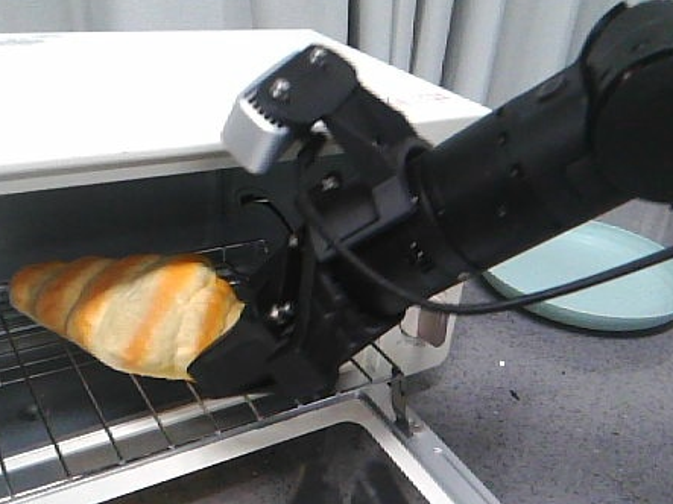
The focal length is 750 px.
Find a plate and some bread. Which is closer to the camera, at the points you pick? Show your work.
Plate: pixel (602, 301), depth ≈ 65.1 cm
Bread: pixel (128, 315), depth ≈ 35.9 cm
Compare the depths: 35.9 < 65.1
Closer: bread
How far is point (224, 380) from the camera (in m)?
0.35
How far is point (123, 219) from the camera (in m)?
0.50
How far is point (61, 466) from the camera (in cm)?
37.6
